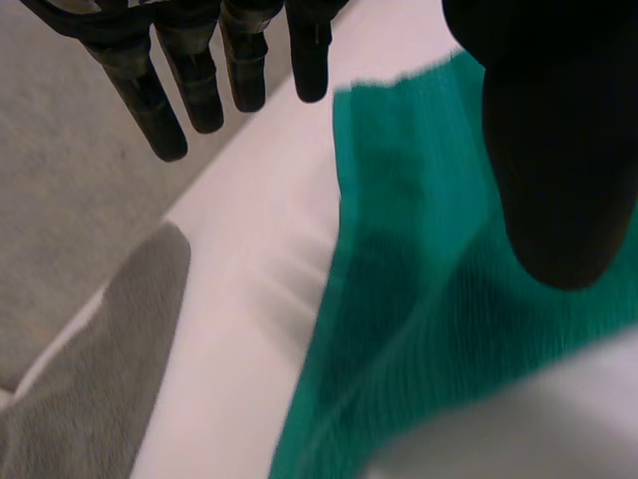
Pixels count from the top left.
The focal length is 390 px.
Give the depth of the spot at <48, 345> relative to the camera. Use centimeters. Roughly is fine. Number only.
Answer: 57
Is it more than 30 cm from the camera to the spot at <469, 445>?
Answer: No.
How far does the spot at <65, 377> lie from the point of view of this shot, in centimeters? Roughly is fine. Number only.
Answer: 32
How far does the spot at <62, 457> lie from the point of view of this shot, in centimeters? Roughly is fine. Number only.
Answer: 27
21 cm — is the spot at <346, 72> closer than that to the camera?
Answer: No.
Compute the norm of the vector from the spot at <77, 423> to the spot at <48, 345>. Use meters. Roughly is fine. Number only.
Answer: 0.36
